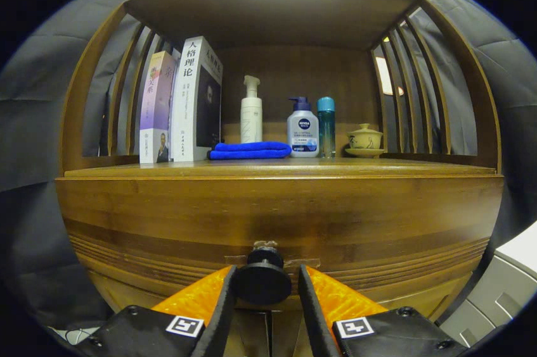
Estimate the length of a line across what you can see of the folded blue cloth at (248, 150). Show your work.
Real size ~ 13.6 cm
Edge pixels: (210, 151), (291, 149)
Size in the image = sqrt((291 - 210)**2 + (151 - 149)**2) = 81 px
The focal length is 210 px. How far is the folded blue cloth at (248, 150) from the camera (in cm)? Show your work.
Depth = focal length * real size / size in the image = 210 * 13.6 / 81 = 35.3 cm
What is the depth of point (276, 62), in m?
0.465
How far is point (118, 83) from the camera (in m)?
0.235
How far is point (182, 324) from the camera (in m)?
0.061
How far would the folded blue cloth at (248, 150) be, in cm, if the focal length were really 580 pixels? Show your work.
Depth = focal length * real size / size in the image = 580 * 13.6 / 81 = 97.4 cm
